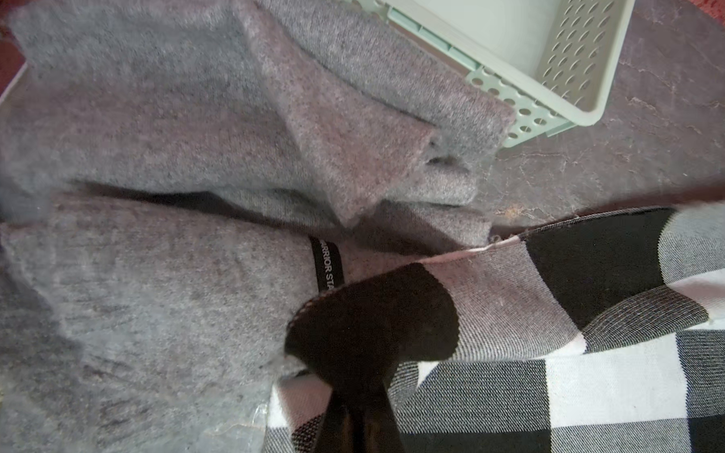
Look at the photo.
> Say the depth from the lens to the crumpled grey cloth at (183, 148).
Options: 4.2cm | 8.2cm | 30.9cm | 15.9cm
15.9cm
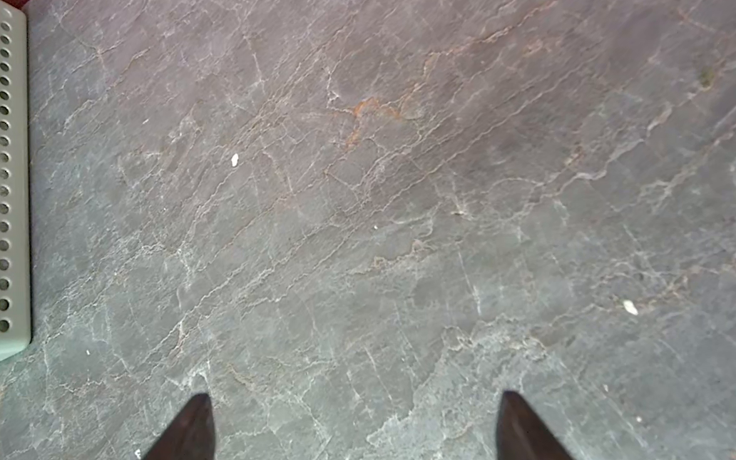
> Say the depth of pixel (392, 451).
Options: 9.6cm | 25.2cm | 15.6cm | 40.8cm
25.2cm
